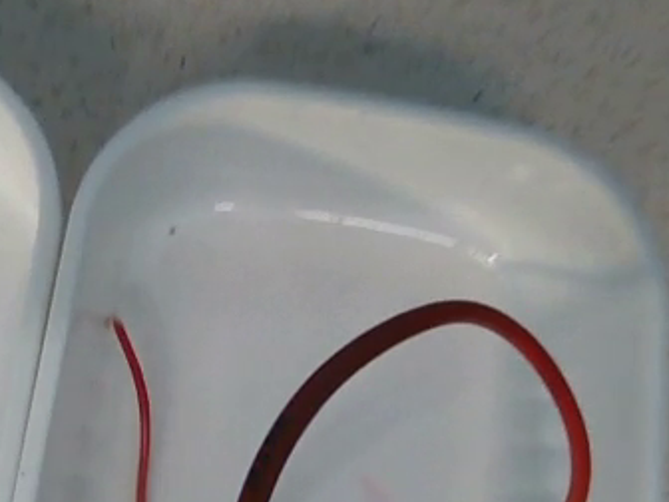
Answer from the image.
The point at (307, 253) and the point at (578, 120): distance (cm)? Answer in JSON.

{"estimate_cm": 11.8}

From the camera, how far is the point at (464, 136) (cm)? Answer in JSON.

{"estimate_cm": 22.9}

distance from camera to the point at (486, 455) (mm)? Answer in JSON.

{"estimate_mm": 265}

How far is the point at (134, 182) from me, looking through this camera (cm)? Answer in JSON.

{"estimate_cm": 22.0}

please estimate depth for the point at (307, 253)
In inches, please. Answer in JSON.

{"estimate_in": 10.6}

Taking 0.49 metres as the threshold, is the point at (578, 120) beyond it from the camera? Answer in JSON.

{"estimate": false}

